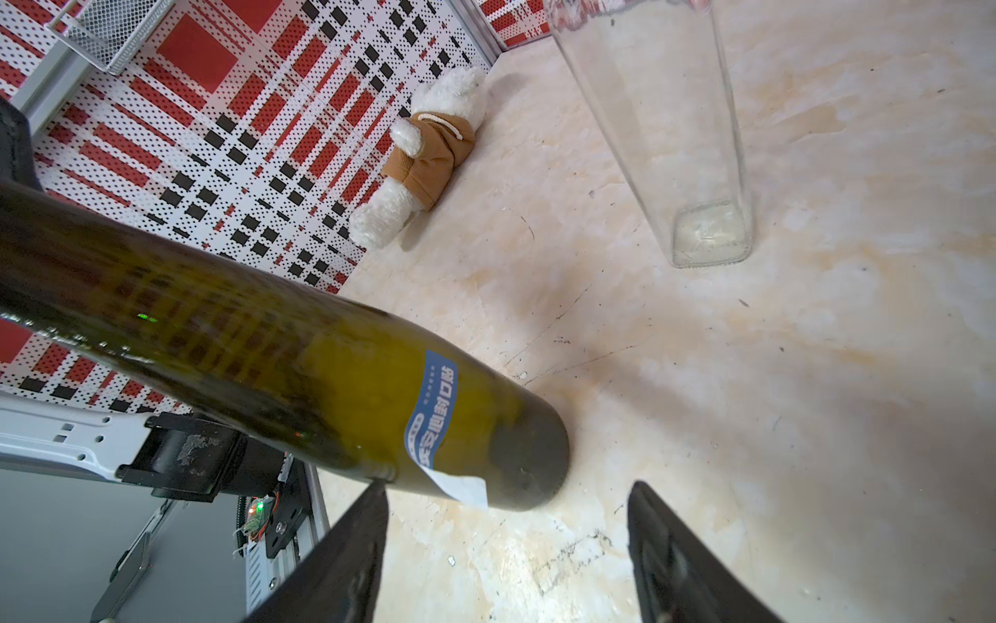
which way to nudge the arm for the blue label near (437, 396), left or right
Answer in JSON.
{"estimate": "left"}
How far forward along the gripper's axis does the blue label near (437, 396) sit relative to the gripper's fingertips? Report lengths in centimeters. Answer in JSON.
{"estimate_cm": 6.7}
